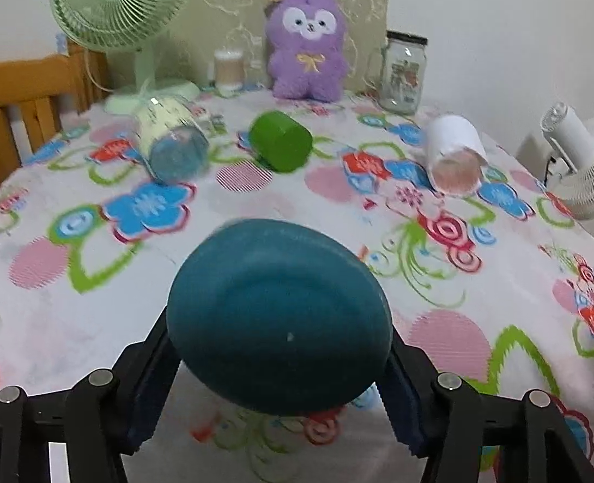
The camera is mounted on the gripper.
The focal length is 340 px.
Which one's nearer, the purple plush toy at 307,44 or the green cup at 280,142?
The green cup
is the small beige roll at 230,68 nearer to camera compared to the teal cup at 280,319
No
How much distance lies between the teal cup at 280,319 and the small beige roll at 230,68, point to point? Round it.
58 centimeters
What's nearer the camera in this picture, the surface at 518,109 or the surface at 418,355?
The surface at 418,355
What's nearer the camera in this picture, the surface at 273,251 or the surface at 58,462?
The surface at 273,251
